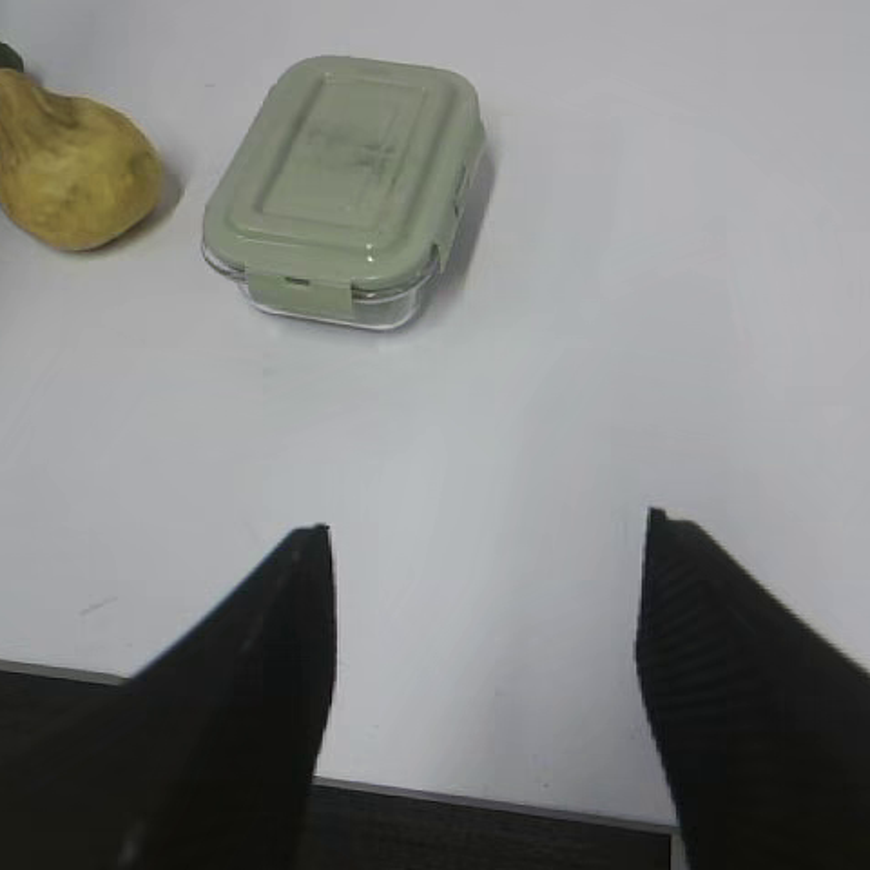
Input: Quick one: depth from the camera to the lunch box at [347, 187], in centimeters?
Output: 38.7 centimeters
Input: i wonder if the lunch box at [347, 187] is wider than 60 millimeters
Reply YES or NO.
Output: YES
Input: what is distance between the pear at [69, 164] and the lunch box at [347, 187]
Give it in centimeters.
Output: 13.0 centimeters
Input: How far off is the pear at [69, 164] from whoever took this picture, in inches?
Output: 15.9 inches
